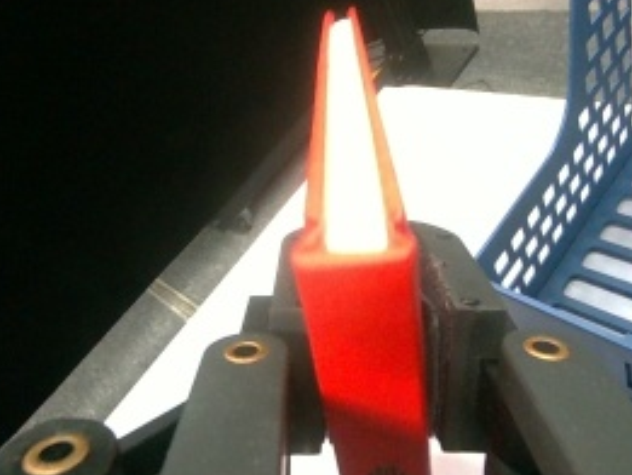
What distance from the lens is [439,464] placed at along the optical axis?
30.4 cm

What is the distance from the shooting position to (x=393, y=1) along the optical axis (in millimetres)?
1498

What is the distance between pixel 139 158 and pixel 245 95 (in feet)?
1.170

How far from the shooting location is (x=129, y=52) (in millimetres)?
1176

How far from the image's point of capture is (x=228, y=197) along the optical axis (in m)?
1.546

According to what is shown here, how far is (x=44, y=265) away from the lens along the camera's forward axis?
120.5 cm

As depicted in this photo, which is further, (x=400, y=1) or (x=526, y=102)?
(x=400, y=1)

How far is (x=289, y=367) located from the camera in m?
0.072

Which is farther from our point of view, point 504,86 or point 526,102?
point 504,86

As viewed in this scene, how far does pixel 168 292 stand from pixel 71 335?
0.964ft

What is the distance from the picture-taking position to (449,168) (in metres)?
0.449

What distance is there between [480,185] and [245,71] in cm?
114.0

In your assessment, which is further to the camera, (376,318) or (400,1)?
(400,1)

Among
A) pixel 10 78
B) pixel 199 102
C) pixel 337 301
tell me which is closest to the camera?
pixel 337 301

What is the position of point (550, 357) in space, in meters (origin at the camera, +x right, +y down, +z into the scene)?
(0.032, 0.016, 0.072)

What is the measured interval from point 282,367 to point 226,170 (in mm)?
1469

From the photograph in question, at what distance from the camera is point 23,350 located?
1.240m

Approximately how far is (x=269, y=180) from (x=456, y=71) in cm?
66.5

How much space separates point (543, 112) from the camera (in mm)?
439

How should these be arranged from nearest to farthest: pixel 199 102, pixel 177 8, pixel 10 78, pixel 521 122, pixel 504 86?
pixel 521 122 → pixel 10 78 → pixel 177 8 → pixel 199 102 → pixel 504 86

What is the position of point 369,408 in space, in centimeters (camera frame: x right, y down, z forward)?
(0.8, 2.4, 7.5)

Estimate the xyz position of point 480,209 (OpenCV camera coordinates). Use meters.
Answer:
(0.127, -0.022, 0.406)

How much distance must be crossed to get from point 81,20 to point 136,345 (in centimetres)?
83.3
